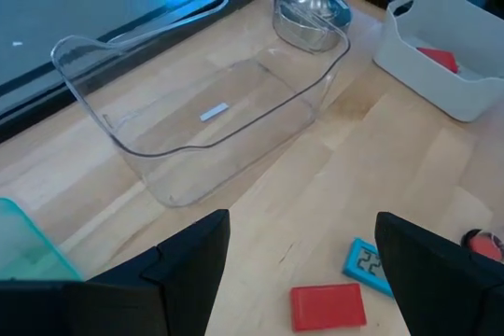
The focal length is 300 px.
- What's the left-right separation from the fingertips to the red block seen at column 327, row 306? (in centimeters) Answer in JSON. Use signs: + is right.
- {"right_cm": 3.5}
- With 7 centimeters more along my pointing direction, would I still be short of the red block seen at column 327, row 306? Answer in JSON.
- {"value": true}
